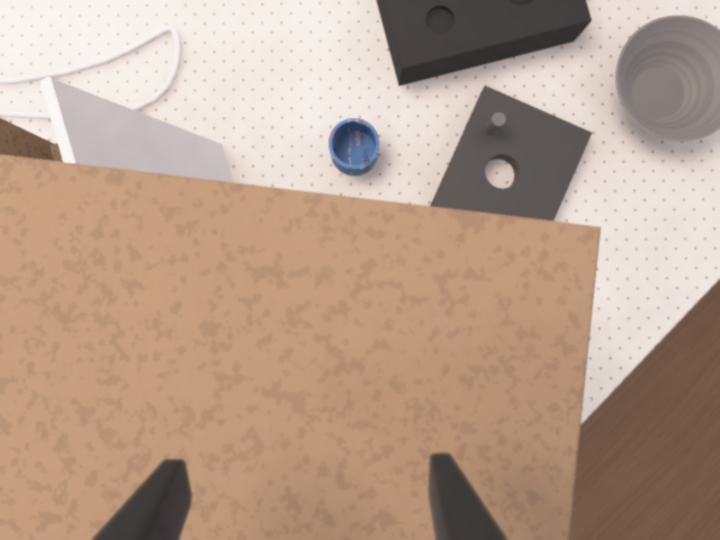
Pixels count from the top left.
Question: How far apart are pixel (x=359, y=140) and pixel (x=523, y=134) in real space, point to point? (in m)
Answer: 0.120 metres.

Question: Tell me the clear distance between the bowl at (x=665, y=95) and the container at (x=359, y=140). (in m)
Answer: 0.170 metres.

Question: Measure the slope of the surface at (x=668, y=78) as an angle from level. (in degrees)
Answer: 1°.

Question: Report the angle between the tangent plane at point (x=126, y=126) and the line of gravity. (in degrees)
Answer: 15°.

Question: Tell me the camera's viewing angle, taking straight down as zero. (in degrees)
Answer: 2°.

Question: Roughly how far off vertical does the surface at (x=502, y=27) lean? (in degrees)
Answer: 90°.

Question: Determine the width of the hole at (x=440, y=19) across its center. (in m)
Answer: 0.020 metres.

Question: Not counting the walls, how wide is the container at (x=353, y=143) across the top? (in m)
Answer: 0.031 metres.

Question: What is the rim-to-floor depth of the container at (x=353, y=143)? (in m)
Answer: 0.021 metres.

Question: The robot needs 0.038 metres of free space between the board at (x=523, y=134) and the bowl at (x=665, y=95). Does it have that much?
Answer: No.

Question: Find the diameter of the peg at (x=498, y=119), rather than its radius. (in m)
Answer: 0.010 metres.

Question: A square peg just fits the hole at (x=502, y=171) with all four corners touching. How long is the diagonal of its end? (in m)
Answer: 0.025 metres.

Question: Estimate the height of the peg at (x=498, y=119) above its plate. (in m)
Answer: 0.021 metres.

